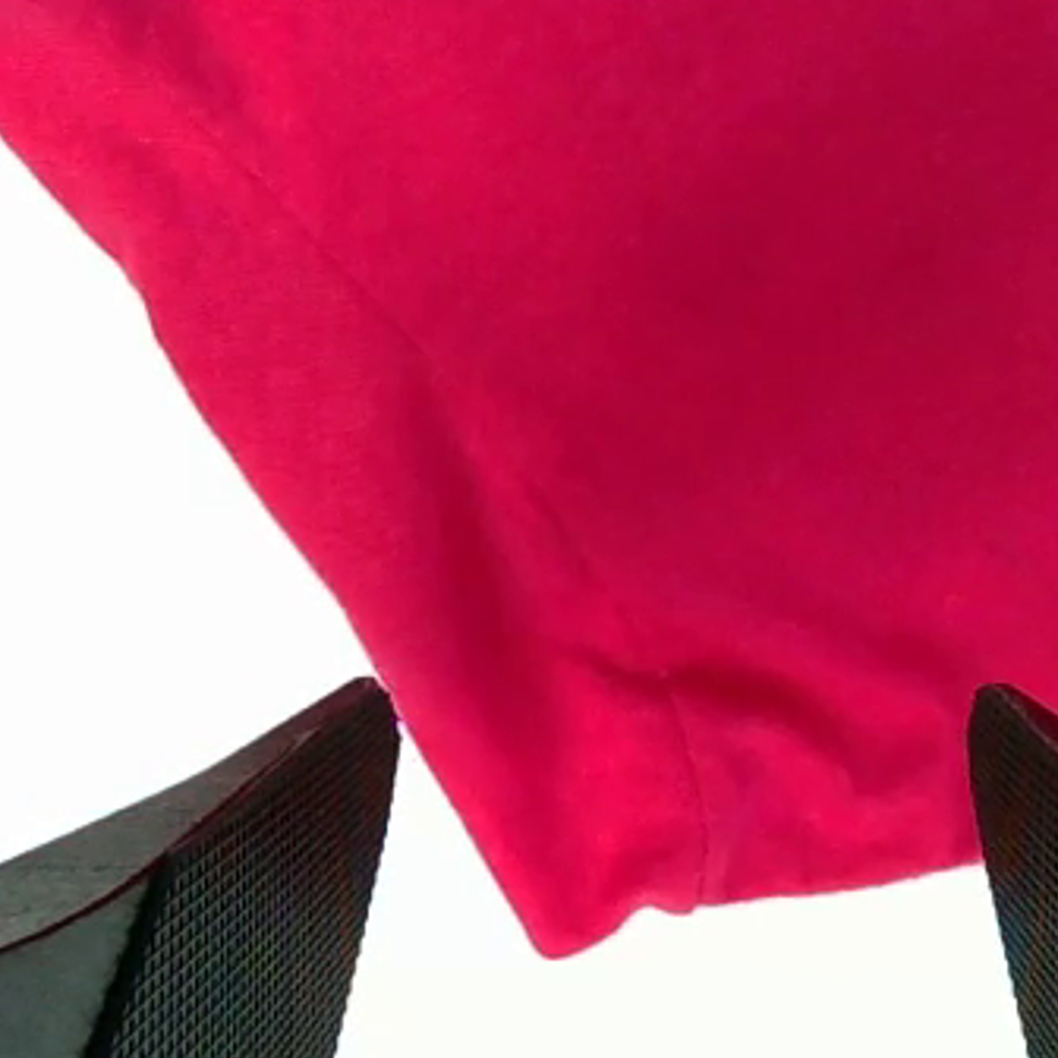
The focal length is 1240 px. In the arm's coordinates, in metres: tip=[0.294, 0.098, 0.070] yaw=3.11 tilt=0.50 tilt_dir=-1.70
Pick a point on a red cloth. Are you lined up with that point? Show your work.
Red cloth: pixel (788, 275)
Going straight down, the gripper lands at: (661, 541)
Gap right in the picture ≈ 0.020 m
Gap up in the picture ≈ 0.044 m
Picture right, in the arm's axes = (cos(yaw), sin(yaw)) = (cos(3.11), sin(3.11)) = (-1.000, 0.032)
Picture up, in the arm's axes = (-sin(yaw), cos(yaw)) = (-0.032, -1.000)
Move = gap right × picture right + gap up × picture up = 0.020 × (-1.000, 0.032) + 0.044 × (-0.032, -1.000) = (-0.021, -0.043) m
New position = tip + move = (0.294, 0.098) + (-0.021, -0.043) = (0.273, 0.055) m
Length of the move = √((-0.021)² + (-0.043)²) = 0.048 m
Lined up (within 0.02 m)? 0.048 ≥ 0.02, so no
